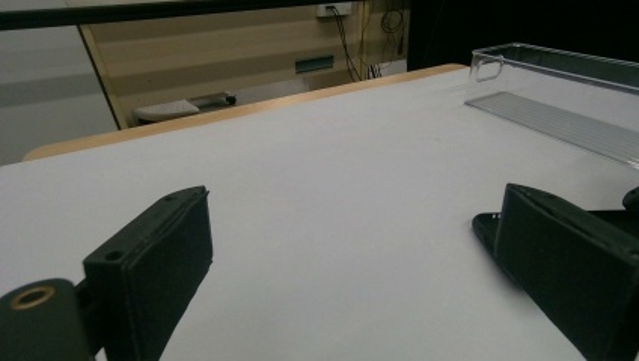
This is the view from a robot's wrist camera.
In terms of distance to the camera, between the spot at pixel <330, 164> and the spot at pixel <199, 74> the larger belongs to the spot at pixel <199, 74>.
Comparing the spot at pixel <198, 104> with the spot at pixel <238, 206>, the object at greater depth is the spot at pixel <198, 104>.
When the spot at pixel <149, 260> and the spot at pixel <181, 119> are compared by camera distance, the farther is the spot at pixel <181, 119>.
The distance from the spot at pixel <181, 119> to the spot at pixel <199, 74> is 101.3 centimetres.
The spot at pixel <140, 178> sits 32.3 centimetres from the camera.
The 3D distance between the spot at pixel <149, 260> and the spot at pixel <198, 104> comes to 216.1 centimetres.
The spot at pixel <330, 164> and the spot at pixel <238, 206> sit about 10.7 centimetres from each other.
